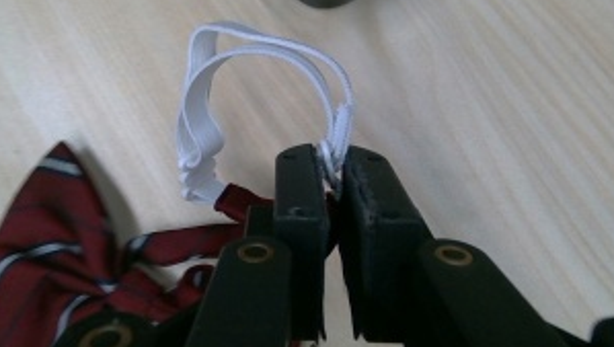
Q1. How long would a straight line from the surface at (311, 126) to the surface at (374, 42) be?
A1. Roughly 1.8 in.

Q2. distance from the surface at (555, 241) to the surface at (604, 259)?
A2. Roughly 0.8 in.

Q3. Which of the two, the surface at (555, 241) or the surface at (313, 282), is further from the camera?
A3. The surface at (555, 241).

Q4. How long would a straight line from the surface at (83, 306) to the surface at (434, 173) be?
A4. Roughly 5.9 in.

Q5. What distance is the surface at (434, 173) from the camera at?
A5. Roughly 7.4 in.

